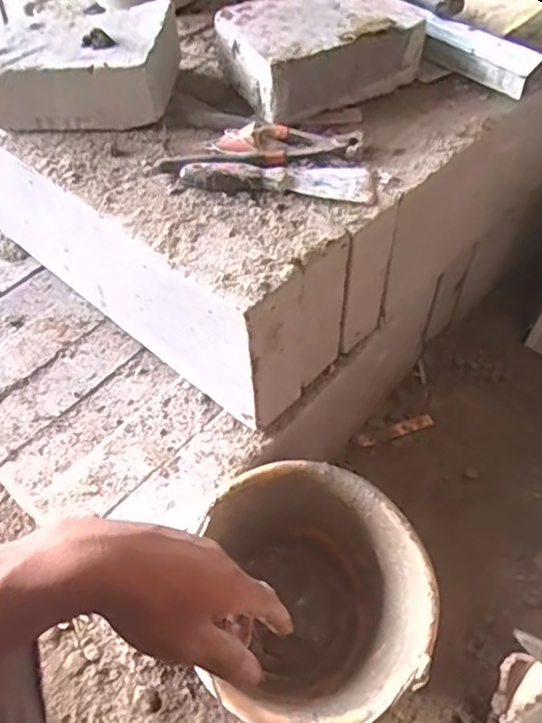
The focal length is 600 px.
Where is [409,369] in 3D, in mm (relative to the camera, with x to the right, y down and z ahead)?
(220, 14, 965)

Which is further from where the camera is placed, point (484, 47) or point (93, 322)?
point (93, 322)

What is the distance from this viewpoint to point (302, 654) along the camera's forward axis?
69.7 centimetres

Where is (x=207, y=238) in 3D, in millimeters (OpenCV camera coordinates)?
(-62, -117, 579)

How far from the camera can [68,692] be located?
2.251 ft

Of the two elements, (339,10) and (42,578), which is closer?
(42,578)

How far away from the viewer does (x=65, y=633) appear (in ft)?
2.379

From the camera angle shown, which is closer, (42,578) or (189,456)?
(42,578)

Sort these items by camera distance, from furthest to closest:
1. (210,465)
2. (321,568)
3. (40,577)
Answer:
(321,568) → (210,465) → (40,577)

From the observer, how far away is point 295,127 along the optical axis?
2.278 feet

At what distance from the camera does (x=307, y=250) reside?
22.30 inches

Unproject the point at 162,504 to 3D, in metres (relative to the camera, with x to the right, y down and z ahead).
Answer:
(-0.114, 0.150, 0.621)

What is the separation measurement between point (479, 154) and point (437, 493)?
0.444m

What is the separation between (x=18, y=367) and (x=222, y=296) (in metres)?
0.351

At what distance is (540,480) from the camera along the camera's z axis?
32.71 inches

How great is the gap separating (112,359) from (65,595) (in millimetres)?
484

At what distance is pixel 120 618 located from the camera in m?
0.322

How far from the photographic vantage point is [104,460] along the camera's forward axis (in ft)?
2.156

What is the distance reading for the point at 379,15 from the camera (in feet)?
2.275

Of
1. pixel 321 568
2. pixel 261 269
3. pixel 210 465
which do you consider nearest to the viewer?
pixel 261 269

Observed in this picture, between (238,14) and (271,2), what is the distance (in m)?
0.050

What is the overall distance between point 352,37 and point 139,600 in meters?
0.611

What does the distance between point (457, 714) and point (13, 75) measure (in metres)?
0.829
